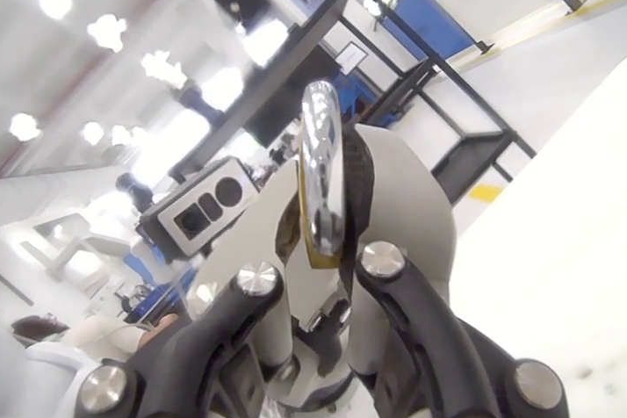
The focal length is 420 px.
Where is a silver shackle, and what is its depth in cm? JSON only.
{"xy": [319, 136], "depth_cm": 10.4}
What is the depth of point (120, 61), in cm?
498.4
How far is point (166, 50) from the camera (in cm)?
519.8
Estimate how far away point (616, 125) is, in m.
0.509
